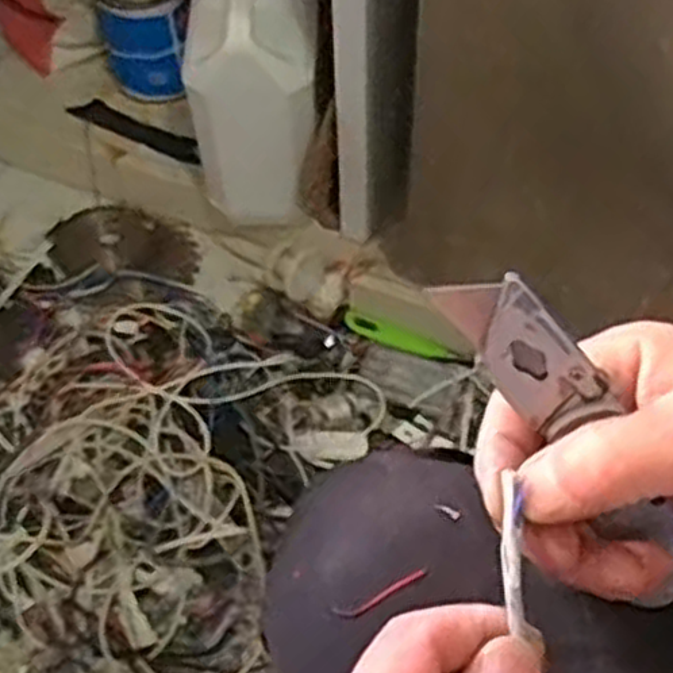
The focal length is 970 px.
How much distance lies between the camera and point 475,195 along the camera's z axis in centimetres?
74.0

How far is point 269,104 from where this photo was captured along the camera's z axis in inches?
30.23

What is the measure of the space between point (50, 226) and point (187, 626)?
44.5 cm

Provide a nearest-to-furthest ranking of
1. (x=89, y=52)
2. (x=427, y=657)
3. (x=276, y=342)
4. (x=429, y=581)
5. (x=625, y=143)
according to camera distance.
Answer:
(x=427, y=657), (x=429, y=581), (x=625, y=143), (x=276, y=342), (x=89, y=52)

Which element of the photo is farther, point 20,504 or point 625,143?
point 20,504

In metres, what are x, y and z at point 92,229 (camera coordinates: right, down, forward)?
(-0.246, -0.108, 0.988)

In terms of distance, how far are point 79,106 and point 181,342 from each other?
0.29 metres

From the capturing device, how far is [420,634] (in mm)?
273

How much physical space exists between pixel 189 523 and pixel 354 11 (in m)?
0.41

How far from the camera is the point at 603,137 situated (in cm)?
58.8

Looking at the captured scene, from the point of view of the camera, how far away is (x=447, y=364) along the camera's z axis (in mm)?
878

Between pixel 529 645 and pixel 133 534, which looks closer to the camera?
pixel 529 645

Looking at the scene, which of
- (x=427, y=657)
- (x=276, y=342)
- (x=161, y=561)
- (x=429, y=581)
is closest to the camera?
(x=427, y=657)

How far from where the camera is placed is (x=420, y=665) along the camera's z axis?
26.6cm

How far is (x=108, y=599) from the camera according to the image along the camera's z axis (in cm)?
78.3

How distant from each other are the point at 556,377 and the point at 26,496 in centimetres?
62.9

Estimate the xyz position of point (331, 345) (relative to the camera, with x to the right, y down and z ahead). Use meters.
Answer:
(-0.004, 0.008, 0.904)

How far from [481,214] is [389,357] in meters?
0.19

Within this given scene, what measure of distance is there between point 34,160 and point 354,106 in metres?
0.42

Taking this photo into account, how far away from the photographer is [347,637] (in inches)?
12.73

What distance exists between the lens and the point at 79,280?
3.092 ft

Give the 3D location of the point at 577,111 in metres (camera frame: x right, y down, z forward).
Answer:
(0.145, -0.135, 0.587)

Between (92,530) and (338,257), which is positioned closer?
(92,530)
